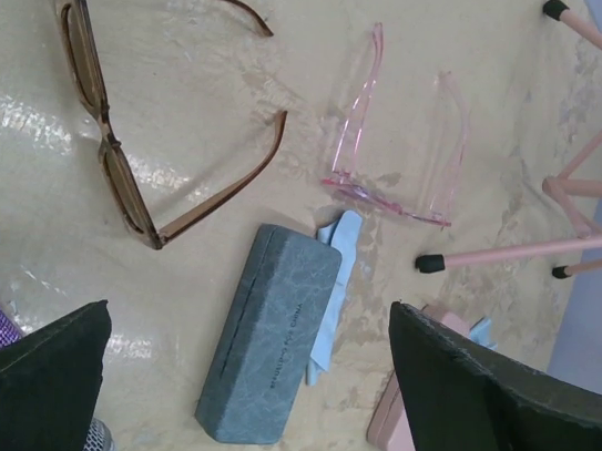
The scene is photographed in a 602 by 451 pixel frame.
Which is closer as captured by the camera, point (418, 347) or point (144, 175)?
point (418, 347)

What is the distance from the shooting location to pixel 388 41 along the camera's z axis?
16.86 inches

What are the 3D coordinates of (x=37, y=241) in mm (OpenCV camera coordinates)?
(-150, 9, 261)

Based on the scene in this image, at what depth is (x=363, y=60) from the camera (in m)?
0.411

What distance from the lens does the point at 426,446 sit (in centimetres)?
11.4

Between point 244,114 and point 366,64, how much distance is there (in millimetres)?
135

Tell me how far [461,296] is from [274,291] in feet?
1.067

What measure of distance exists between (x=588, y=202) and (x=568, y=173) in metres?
0.260

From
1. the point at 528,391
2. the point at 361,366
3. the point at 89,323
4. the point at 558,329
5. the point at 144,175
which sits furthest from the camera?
the point at 558,329

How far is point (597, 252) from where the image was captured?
829 millimetres

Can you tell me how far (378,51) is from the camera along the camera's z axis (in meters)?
0.422

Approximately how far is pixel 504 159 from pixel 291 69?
1.159ft

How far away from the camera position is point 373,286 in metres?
0.468

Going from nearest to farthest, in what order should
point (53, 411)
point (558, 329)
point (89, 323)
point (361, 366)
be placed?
point (53, 411) → point (89, 323) → point (361, 366) → point (558, 329)

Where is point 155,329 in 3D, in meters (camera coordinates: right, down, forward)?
(-0.099, 0.071, 0.319)

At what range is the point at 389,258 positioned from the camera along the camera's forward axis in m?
0.477

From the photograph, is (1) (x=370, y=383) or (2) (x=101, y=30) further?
(1) (x=370, y=383)

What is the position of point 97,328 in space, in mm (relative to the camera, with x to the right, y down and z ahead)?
(-58, 29, 130)

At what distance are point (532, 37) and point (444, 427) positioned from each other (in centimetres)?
62.0

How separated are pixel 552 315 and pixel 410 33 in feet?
1.824

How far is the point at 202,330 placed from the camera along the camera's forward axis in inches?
13.55

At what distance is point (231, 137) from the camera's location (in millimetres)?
335

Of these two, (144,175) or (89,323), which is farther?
(144,175)
